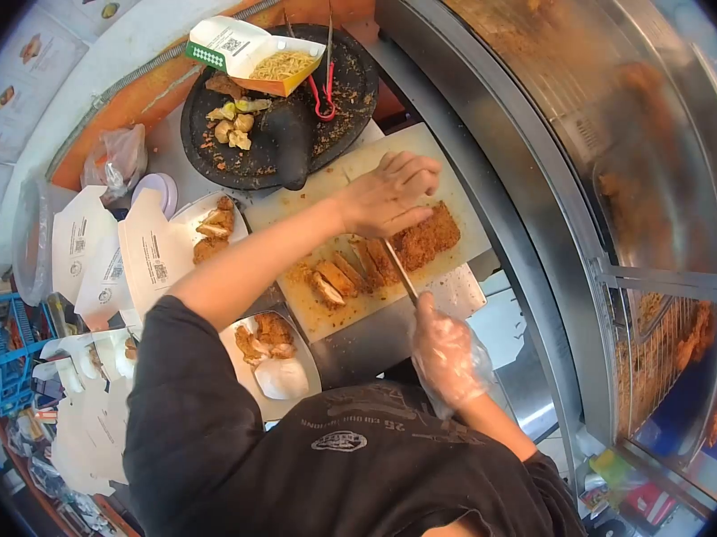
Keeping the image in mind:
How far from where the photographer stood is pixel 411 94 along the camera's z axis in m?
0.44

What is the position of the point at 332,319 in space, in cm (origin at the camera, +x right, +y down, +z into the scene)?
(-4.2, 8.1, 43.6)

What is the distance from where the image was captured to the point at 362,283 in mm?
426

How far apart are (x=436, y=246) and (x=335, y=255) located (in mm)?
158

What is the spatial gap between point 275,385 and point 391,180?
0.36 m

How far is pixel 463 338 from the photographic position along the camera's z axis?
310 mm

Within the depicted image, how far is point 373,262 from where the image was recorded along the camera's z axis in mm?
423

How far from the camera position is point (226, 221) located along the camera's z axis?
421 millimetres

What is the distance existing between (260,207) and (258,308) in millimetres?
171

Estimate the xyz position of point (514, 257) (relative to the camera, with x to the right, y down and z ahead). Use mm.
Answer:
(287, -21, 451)

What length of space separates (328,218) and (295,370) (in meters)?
0.26

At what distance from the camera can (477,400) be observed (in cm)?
28.1

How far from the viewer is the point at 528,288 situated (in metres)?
0.45

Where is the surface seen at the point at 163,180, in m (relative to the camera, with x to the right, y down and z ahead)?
(-0.376, -0.170, 0.414)

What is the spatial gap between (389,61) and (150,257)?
54.9cm

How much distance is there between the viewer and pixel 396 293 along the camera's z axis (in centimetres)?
43.5

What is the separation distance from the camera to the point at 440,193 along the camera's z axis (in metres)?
0.43

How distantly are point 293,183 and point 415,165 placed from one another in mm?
167
